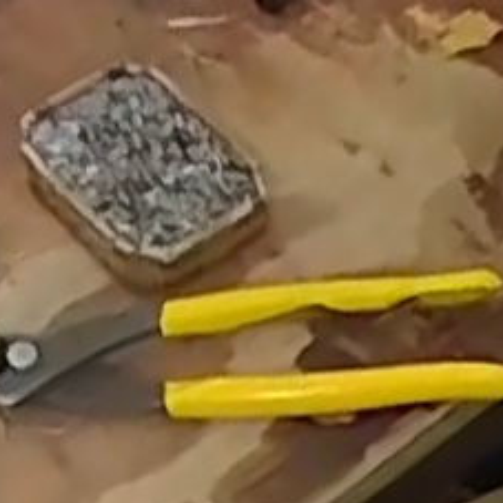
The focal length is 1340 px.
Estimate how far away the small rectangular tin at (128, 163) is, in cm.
46.6
